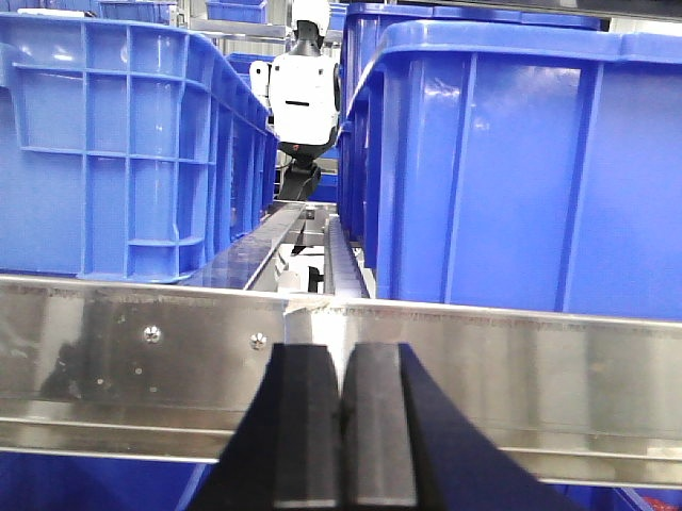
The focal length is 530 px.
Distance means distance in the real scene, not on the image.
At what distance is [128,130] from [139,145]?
13 mm

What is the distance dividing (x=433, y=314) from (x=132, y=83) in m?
0.23

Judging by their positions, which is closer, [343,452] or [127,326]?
[343,452]

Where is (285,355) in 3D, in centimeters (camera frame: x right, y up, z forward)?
(-1.1, -2.3, 10.5)

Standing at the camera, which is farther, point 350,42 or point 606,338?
point 350,42

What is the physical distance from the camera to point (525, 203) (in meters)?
0.29

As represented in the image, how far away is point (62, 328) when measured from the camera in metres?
0.28

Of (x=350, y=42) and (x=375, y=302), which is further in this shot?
(x=350, y=42)

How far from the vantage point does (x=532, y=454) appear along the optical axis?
28.4 centimetres

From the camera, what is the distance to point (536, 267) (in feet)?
0.98

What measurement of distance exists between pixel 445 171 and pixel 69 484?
34.60 inches

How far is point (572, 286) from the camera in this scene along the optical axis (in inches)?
11.79

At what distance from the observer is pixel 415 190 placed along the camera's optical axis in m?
0.29

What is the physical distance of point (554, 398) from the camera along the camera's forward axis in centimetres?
28.6

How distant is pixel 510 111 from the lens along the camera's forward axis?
0.28 meters

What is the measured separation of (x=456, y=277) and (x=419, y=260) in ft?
0.08

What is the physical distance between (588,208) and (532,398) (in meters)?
0.11

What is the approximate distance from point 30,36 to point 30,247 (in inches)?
5.07

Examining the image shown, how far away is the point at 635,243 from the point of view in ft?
0.97

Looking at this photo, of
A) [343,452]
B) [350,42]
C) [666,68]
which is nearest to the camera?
[343,452]

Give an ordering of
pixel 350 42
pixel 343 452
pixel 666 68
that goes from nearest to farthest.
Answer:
pixel 343 452 → pixel 666 68 → pixel 350 42

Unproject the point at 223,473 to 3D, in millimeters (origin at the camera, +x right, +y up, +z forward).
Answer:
(-17, -33, 75)

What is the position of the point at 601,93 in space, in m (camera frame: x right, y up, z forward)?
(0.137, 0.077, 0.278)
